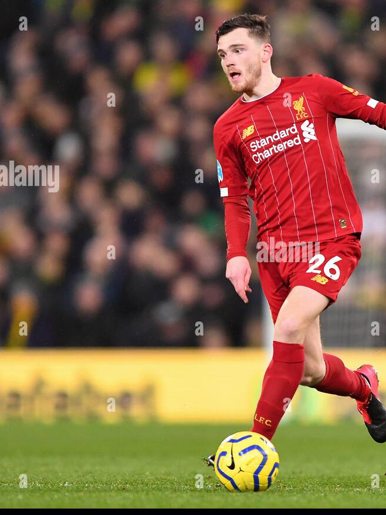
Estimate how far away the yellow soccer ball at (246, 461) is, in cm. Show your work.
Edge pixels: (214, 461), (279, 461)
Actual span ≈ 31.1 cm
Apparent span = 279 - 214 = 65 px
Focal length ≈ 1160 px
Distance = focal length × actual span / apparent span = 1160 × 31.1 / 65 = 555.0 cm
